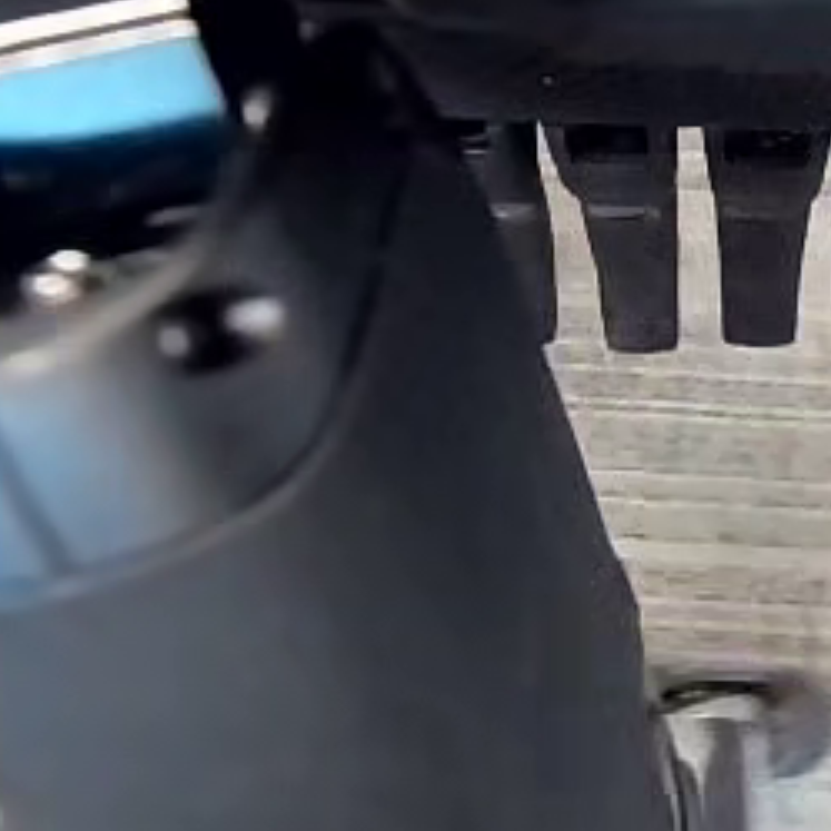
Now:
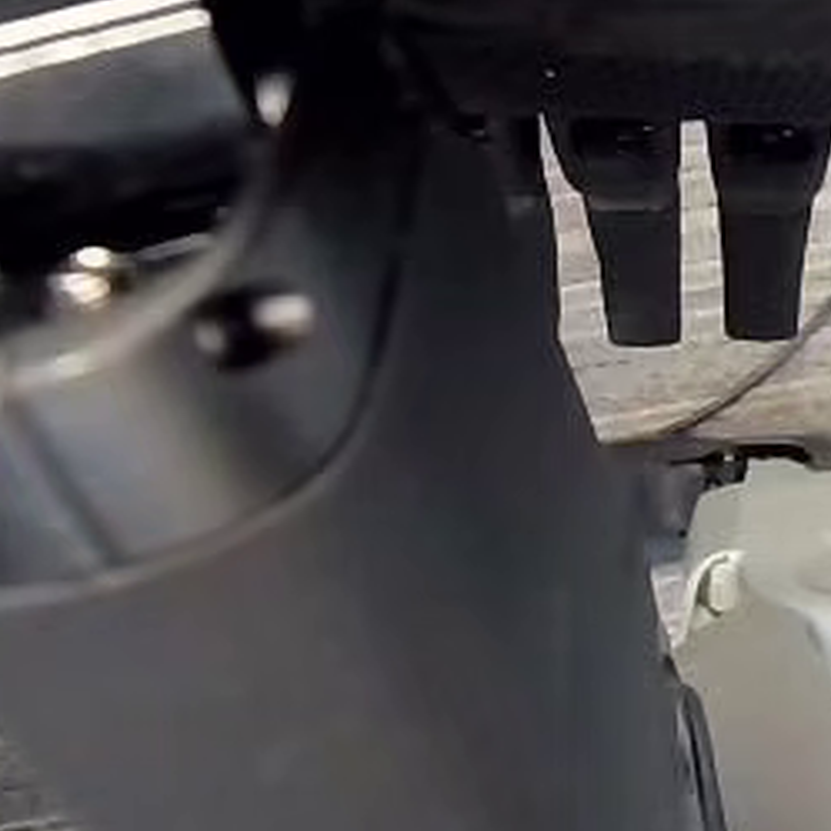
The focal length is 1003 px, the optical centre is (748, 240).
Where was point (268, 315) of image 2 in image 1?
moved
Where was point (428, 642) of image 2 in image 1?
on the gripper
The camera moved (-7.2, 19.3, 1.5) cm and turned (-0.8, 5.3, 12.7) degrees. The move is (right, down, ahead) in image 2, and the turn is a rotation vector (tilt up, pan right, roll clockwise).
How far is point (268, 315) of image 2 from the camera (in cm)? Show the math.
In image 1: it moved, so can't triangulate
Depth ≈ 5.2 cm
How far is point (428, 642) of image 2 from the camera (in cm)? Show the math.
In image 1: it moves with the camera, so can't triangulate
Depth ≈ 6.5 cm
